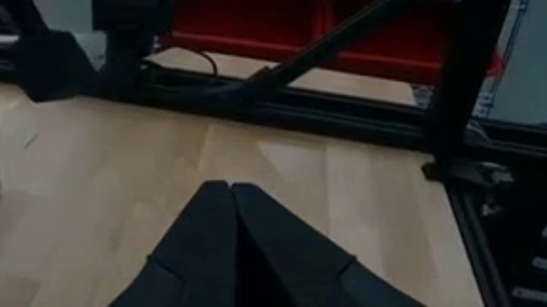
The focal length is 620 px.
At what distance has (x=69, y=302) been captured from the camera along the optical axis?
17.72 inches

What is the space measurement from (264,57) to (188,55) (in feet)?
3.323

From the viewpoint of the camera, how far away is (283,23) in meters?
1.899

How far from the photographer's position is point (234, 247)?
8.1cm

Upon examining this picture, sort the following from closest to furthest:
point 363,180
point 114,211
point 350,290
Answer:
point 350,290, point 114,211, point 363,180

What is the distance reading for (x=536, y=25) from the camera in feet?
11.563

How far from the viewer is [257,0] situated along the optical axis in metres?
1.905

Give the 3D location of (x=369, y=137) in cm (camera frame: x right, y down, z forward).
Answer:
(10.4, -1.9, 71.1)

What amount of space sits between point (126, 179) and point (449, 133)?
0.337 metres

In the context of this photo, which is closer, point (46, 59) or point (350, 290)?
point (350, 290)

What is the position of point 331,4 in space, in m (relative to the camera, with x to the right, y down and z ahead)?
(0.171, -0.457, 1.901)

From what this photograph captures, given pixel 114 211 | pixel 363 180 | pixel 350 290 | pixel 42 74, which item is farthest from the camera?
pixel 363 180

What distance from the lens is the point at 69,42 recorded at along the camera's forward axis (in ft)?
1.227

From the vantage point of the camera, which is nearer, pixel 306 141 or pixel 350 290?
pixel 350 290

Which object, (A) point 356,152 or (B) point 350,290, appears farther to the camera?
(A) point 356,152

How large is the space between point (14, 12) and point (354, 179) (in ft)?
1.378

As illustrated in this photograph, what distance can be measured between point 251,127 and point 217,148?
0.065 m

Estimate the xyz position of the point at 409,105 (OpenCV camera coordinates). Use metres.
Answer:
(0.156, -0.058, 0.754)

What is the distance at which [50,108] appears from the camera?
683 mm

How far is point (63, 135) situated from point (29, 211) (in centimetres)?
13.7

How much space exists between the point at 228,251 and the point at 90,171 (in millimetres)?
541

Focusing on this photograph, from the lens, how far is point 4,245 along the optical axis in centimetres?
48.4

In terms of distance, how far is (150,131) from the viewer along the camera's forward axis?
2.212 ft
